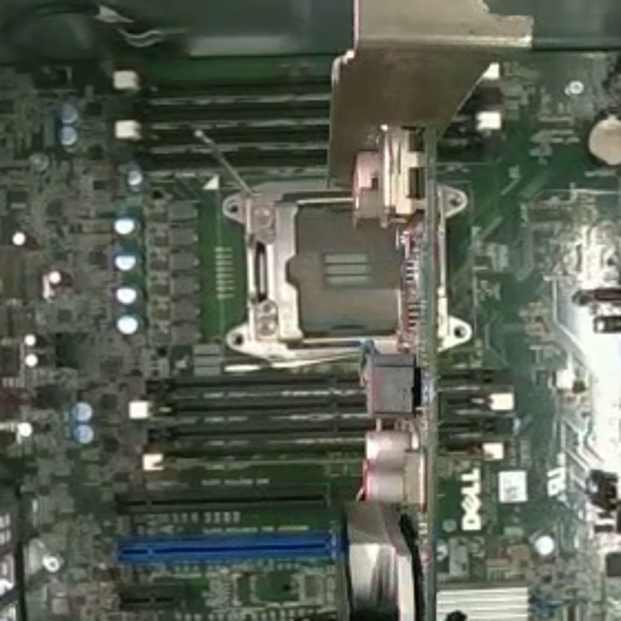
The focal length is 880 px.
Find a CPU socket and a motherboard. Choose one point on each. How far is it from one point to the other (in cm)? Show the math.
CPU socket: pixel (330, 274), depth ≈ 36.8 cm
Motherboard: pixel (176, 426), depth ≈ 36.9 cm
Gap in the image plane ≈ 9.1 cm
Depth gap = 36.9 - 36.8 = 0.1 cm
Distance = √(gap in the image plane² + depth gap²) = √(9.1² + 0.1²) = 9.1 cm
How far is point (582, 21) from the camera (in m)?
0.343
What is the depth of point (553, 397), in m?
0.374
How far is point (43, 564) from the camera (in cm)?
37.4
